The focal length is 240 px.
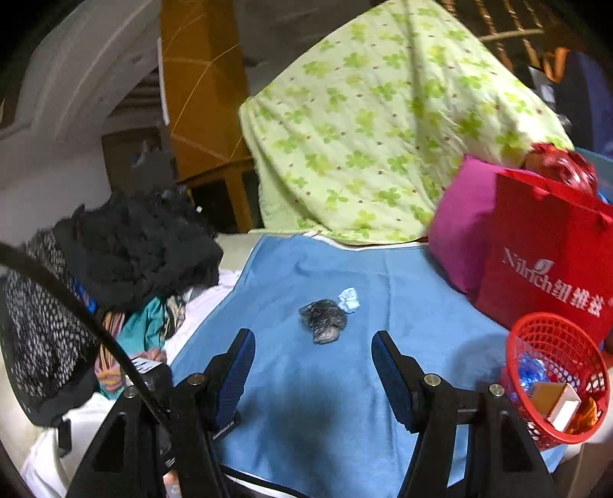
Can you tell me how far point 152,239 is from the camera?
676 millimetres

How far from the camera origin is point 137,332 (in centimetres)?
54.5

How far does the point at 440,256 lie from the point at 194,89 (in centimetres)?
135.8

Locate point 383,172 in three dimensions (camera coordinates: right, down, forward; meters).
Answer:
(0.344, -0.458, 0.997)

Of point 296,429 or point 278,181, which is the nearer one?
point 296,429

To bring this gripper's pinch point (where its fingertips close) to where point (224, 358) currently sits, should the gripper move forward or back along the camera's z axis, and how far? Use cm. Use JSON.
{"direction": "back", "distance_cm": 3.9}

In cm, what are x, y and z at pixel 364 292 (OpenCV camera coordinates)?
(15.1, 6.0, 63.3)

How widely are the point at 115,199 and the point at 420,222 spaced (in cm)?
133.5

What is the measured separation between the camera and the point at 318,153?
3.409 feet

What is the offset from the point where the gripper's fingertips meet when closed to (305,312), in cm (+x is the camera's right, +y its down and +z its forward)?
(-1.0, 5.7, 40.0)

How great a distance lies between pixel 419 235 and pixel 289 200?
671mm

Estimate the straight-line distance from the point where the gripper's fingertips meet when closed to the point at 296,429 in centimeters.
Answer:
30.4

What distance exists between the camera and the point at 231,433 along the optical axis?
341 mm

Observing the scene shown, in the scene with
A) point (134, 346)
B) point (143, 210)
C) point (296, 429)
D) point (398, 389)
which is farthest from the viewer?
point (143, 210)

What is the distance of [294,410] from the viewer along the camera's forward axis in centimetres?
36.6

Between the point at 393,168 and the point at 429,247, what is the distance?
0.454 m

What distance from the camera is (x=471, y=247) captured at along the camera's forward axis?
485 millimetres

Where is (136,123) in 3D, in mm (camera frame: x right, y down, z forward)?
(-3099, -2634, 2718)

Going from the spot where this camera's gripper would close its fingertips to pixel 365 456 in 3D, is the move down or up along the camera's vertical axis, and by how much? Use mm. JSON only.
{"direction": "down", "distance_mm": 241}

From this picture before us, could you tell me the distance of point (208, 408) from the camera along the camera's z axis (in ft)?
0.219

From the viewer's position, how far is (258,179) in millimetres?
1218

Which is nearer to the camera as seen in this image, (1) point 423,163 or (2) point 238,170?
(1) point 423,163

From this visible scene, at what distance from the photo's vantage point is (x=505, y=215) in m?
0.314

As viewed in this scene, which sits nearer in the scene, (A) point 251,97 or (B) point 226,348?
(B) point 226,348

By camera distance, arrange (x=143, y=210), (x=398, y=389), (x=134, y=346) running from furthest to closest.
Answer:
(x=143, y=210), (x=134, y=346), (x=398, y=389)

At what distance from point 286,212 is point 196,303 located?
68.8 centimetres

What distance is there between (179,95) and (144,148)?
3188mm
